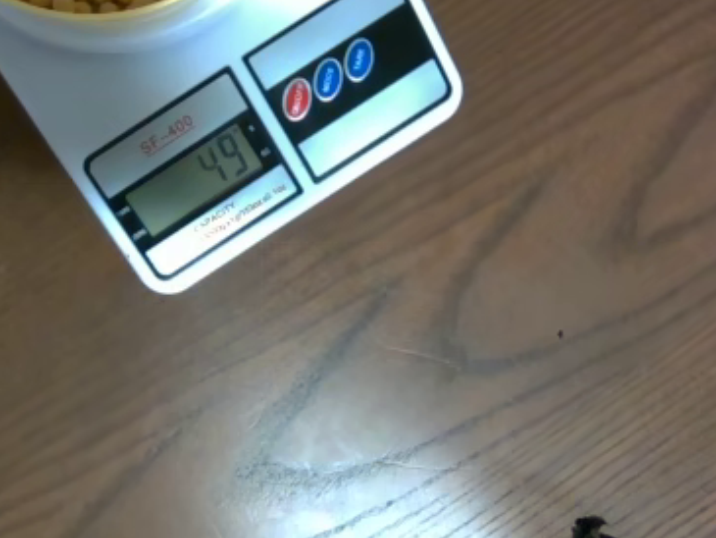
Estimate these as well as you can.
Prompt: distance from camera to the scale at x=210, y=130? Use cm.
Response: 24.4 cm.

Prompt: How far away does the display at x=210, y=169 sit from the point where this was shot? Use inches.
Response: 9.8 in.

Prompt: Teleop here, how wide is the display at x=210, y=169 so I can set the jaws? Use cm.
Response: 1.9 cm.

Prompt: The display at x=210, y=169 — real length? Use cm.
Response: 5.1 cm.

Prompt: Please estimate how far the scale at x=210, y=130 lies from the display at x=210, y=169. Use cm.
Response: 1.5 cm.

